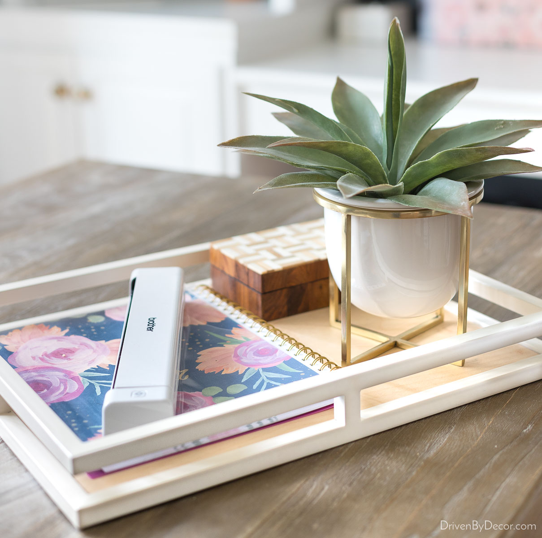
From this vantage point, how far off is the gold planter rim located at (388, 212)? 94.7 centimetres.
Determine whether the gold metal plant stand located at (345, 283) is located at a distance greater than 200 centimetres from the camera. No.
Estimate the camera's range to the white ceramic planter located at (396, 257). 97.6 centimetres.
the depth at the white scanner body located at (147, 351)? 95.5 centimetres.
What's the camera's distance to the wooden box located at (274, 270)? 110.2 centimetres.
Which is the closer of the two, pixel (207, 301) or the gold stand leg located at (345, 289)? The gold stand leg located at (345, 289).
